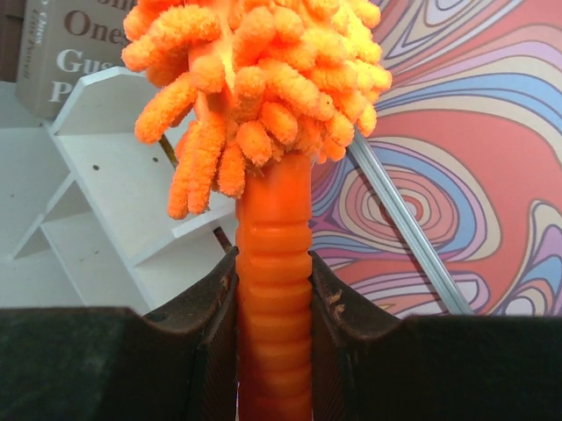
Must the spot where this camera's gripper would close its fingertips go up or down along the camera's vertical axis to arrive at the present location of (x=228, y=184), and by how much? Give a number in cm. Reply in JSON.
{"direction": "up", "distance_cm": 2.6}

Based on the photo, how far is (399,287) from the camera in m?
0.69

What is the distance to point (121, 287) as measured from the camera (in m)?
0.51

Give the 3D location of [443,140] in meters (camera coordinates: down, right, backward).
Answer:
(-0.129, 0.286, -0.604)

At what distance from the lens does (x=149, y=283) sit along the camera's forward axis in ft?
1.33

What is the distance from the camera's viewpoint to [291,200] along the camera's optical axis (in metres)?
0.10

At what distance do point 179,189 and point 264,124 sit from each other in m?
0.03

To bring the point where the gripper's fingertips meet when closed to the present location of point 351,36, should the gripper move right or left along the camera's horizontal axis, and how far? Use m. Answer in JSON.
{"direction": "right", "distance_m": 0.023}

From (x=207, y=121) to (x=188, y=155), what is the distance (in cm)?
1.2

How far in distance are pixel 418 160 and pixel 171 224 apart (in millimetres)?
443

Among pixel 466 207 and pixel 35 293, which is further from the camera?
pixel 466 207

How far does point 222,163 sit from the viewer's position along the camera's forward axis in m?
0.10

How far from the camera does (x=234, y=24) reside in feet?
0.29

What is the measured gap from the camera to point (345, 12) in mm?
100

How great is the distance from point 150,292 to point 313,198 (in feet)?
1.40

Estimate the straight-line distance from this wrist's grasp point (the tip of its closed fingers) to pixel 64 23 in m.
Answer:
0.36

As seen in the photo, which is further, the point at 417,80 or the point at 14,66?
the point at 417,80

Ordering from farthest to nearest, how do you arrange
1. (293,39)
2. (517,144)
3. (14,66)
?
1. (517,144)
2. (14,66)
3. (293,39)

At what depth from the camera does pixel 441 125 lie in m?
0.60

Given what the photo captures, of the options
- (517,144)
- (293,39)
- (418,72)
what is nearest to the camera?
(293,39)

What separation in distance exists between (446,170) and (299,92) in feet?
1.98

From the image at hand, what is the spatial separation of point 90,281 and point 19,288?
0.14 metres

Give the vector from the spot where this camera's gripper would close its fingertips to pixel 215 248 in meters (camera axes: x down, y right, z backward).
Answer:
(0.033, -0.093, -0.362)

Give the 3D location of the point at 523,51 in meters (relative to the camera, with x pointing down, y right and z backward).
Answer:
(-0.247, 0.369, -0.522)

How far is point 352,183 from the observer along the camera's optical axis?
2.293ft

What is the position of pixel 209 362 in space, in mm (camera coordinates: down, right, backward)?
(28, -13, -64)

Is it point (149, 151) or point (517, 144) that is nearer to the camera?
point (149, 151)
